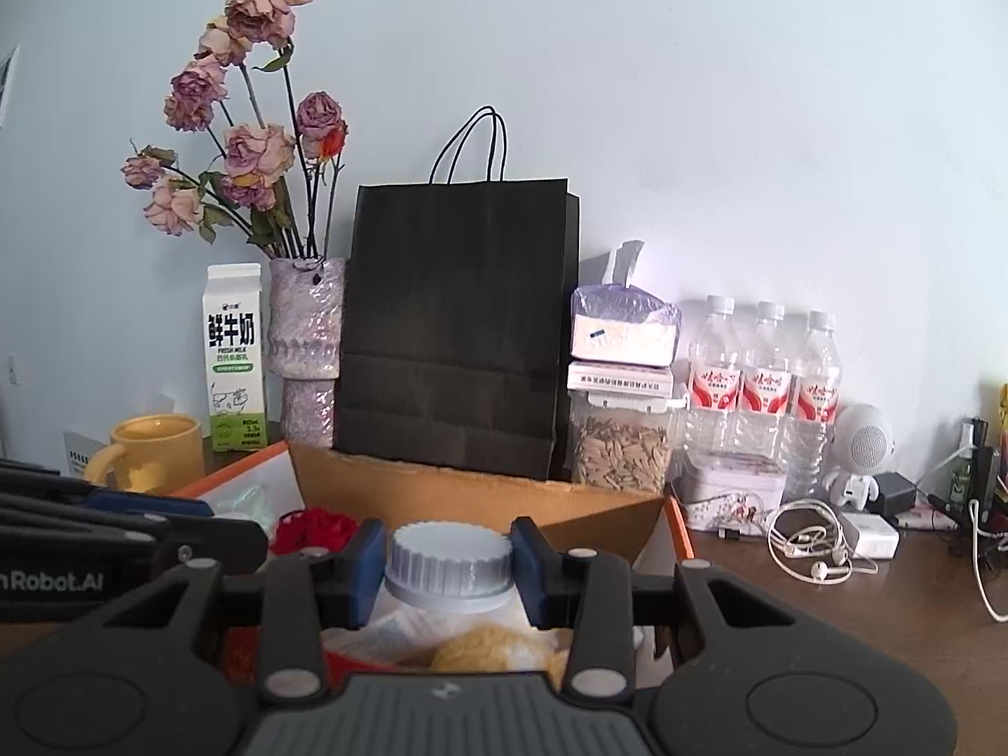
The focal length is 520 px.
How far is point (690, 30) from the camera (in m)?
0.462
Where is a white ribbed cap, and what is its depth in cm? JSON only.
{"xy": [456, 567], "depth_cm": 12.1}
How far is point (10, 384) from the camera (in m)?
1.212
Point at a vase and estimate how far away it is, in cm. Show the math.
Location: (305, 324)
Edges: (303, 379), (308, 260)
Size in the image = √((308 − 303)² + (379 − 260)²) = 119 px
True size ≈ 14.3 cm
Distance = focal length × true size / size in the image = 520 × 14.3 / 119 = 62.5 cm
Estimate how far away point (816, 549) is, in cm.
39.1
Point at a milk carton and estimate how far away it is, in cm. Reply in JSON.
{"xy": [230, 305], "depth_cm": 58.2}
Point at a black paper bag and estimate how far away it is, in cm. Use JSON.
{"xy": [460, 276], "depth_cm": 53.8}
